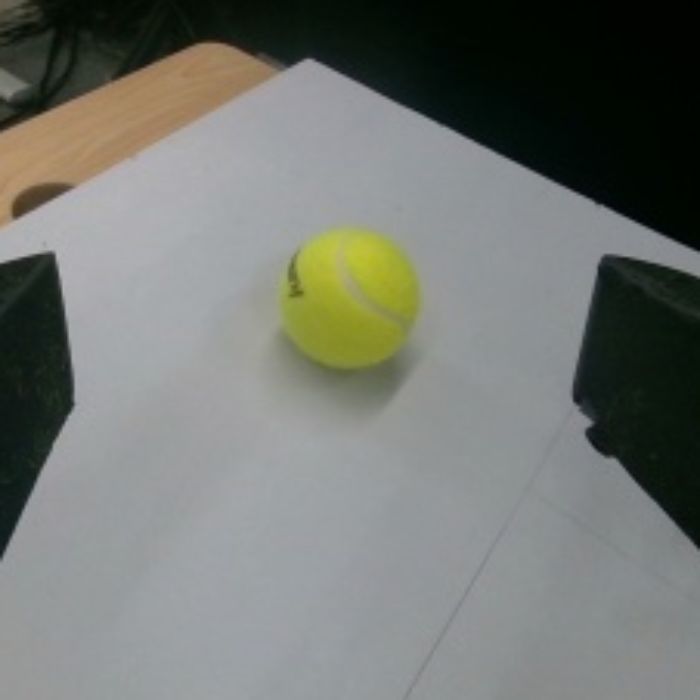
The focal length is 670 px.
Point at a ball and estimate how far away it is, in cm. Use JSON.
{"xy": [354, 301], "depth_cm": 29.4}
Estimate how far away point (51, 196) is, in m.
0.431
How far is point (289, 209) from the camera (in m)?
0.421
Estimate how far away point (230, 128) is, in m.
0.471
